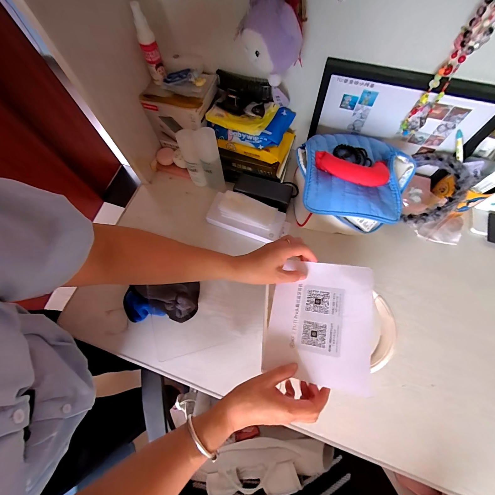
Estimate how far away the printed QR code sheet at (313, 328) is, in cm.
37.5
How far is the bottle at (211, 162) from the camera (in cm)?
52.4
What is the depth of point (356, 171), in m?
0.434
